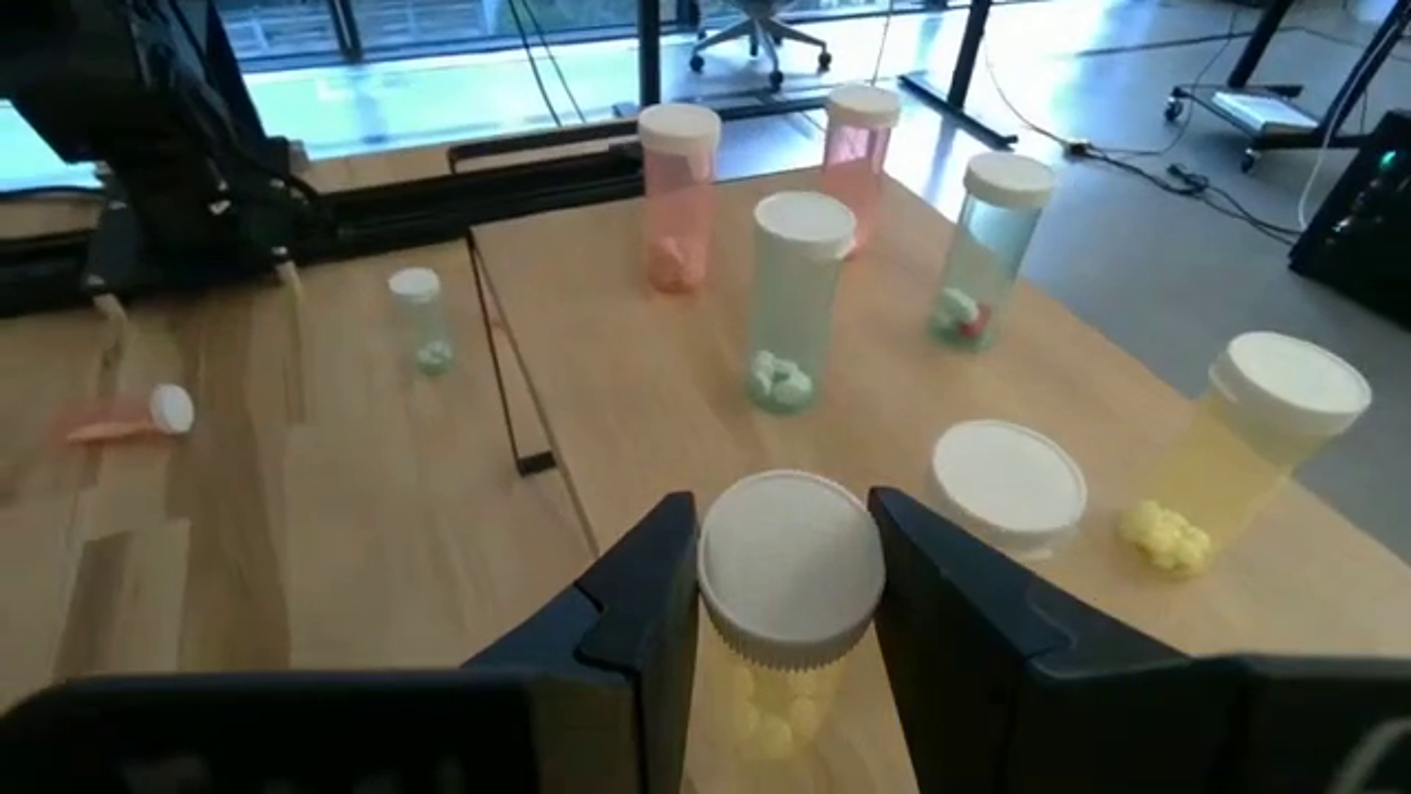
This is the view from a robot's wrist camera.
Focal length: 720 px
At full length, the pink medicine bottle at x=677, y=129 measures close to 64 millimeters.
The span of the small yellow bottle at x=1286, y=398 from edge to edge is 25 millimeters.
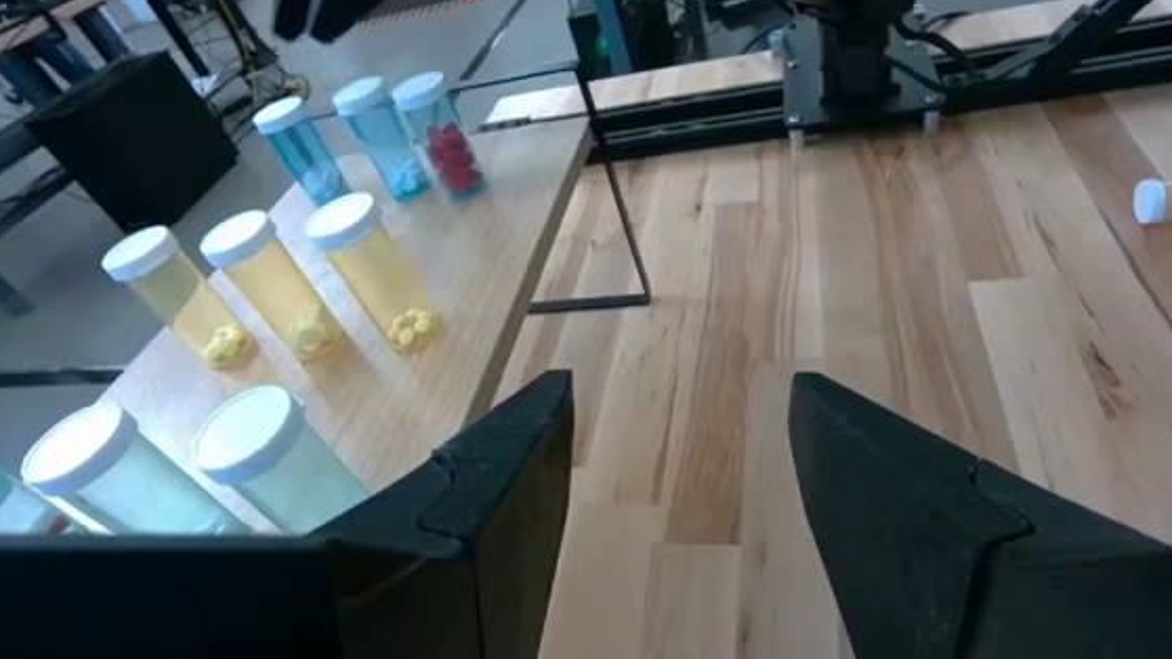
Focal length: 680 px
At full length, the yellow medicine bottle at x=242, y=248 measures close to 64 millimeters.
The span of the yellow medicine bottle at x=242, y=248 from edge to edge is 23 millimeters.
